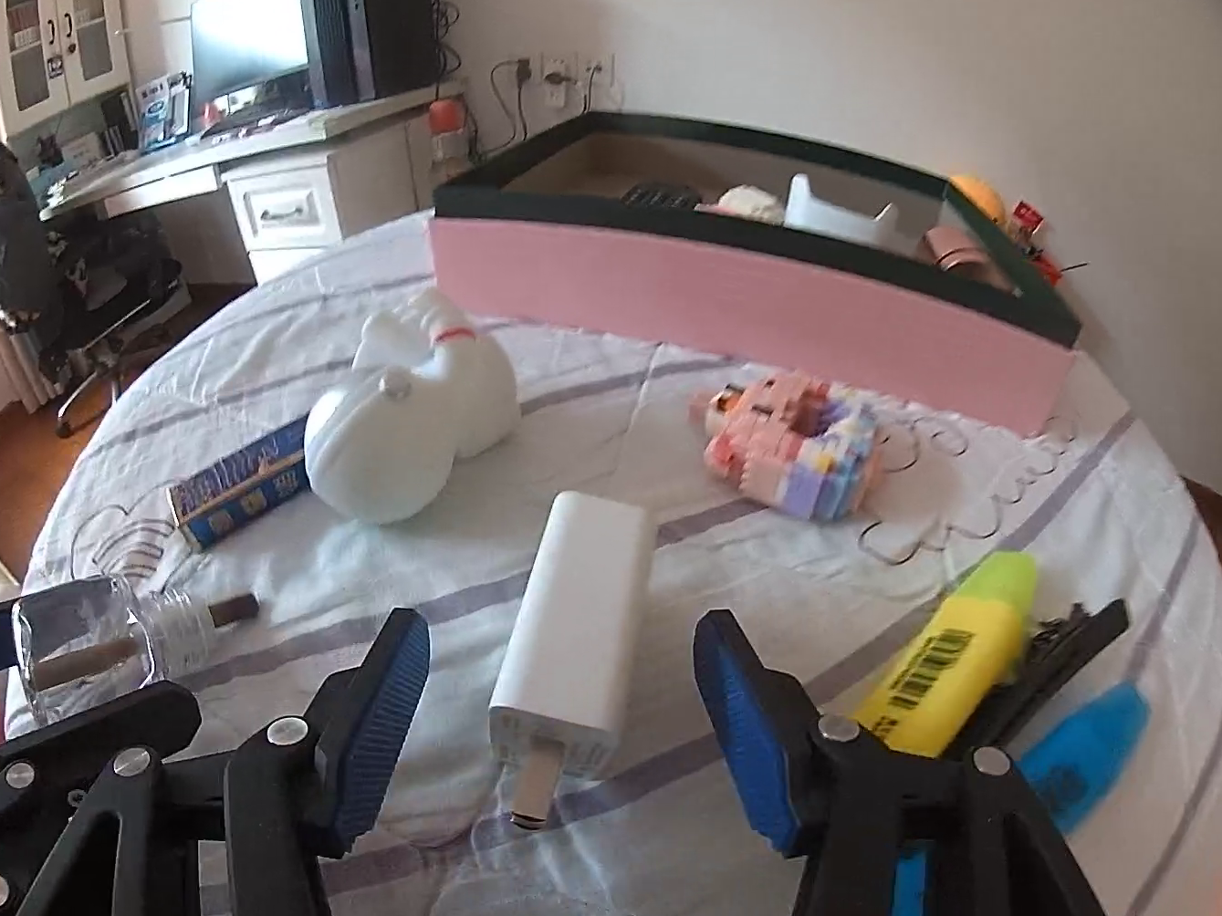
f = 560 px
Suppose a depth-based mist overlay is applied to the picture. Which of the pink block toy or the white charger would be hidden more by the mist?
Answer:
the pink block toy
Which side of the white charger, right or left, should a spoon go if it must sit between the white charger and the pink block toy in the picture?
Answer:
right
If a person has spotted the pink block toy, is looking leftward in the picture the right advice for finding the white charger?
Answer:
yes
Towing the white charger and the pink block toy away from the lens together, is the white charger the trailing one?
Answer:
yes
